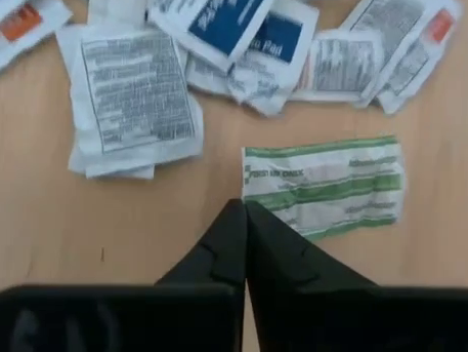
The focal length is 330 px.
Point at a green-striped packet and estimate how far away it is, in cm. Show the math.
Location: (324, 186)
Edge pixels: (320, 144), (327, 234)
Size in pixels = √((327 - 320)² + (234 - 144)²) = 90 px
True size ≈ 3.8 cm
Depth = focal length · true size / size in pixels = 330 · 3.8 / 90 = 13.9 cm
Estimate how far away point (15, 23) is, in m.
0.121
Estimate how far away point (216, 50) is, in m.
0.129
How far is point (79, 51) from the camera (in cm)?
12.2
